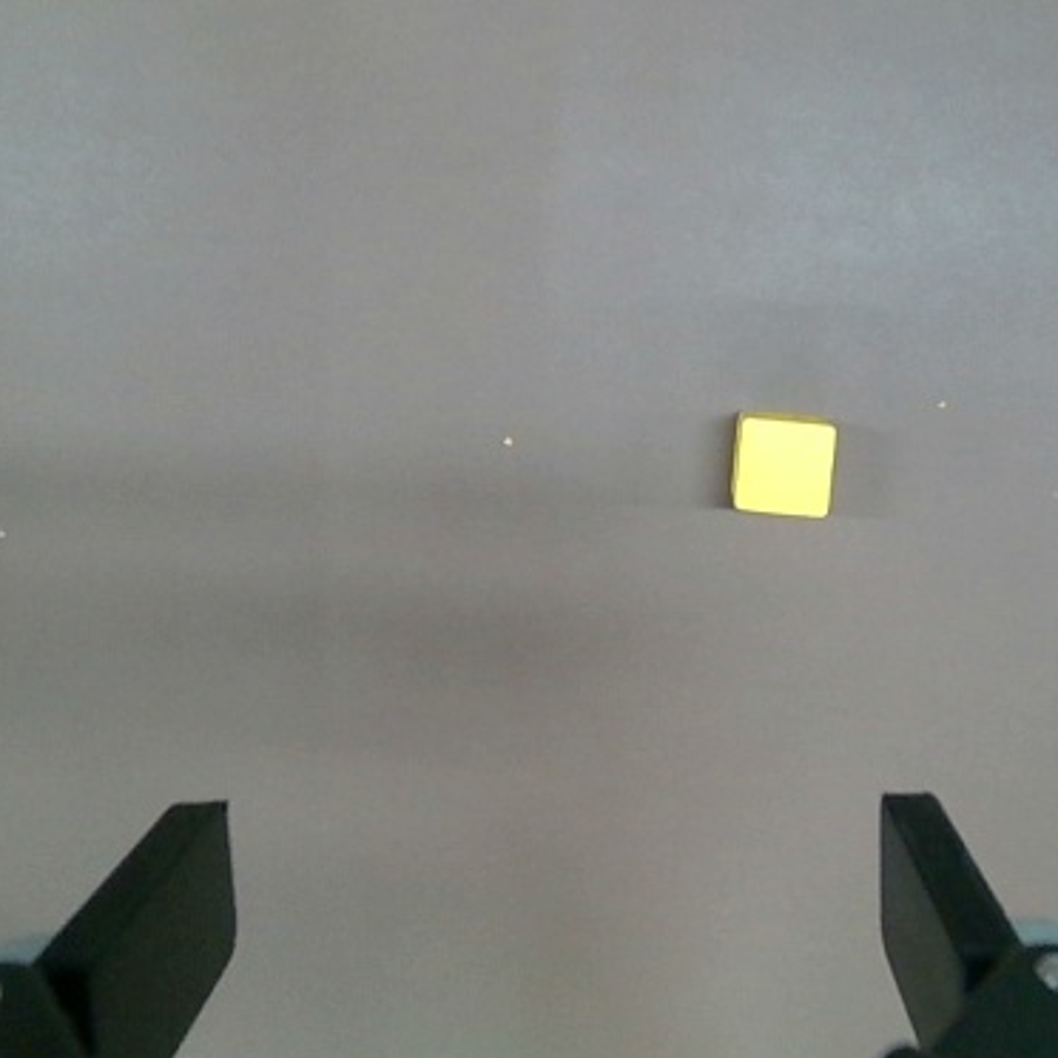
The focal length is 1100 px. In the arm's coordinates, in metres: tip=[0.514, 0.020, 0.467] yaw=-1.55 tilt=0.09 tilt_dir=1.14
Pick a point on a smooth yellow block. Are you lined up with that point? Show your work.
Smooth yellow block: at (783, 453)
Where the gripper would land: (670, 456)
Gap right in the image: about 0.061 m
Gap up in the image: about 0.007 m
Image right, in the arm's axes = (cos(yaw), sin(yaw)) = (cos(-1.55), sin(-1.55)) = (0.021, -1.000)
Image up, in the arm's axes = (-sin(yaw), cos(yaw)) = (1.000, 0.021)
Move = gap right * image right + gap up * image up = 0.061 * (0.021, -1.000) + 0.007 * (1.000, 0.021) = (0.008, -0.061) m
Target = tip + move = (0.514, 0.020) + (0.008, -0.061) = (0.522, -0.041) m
Length of the move = sqrt(0.008^2 + (-0.061)^2) = 0.062 m
Lined up (within 0.02 m)? 0.062 >= 0.02, so no
